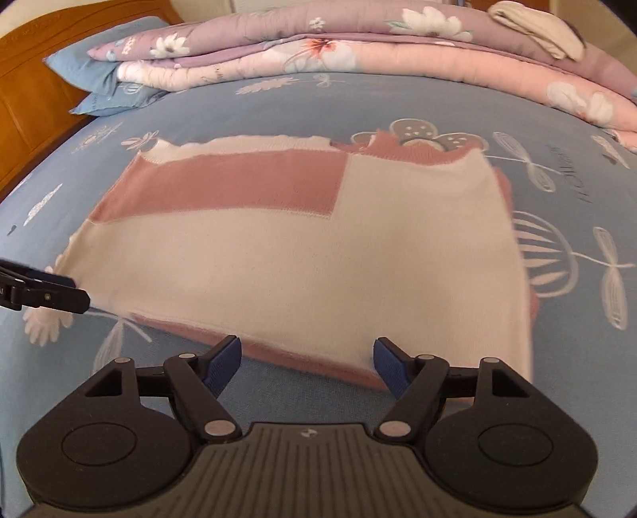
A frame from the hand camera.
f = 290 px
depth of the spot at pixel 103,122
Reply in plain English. Approximately 79.1cm.
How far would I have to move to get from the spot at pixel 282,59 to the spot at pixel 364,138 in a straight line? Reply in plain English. I get 48.0cm.
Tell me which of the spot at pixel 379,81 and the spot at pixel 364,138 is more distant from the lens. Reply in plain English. My answer is the spot at pixel 379,81.
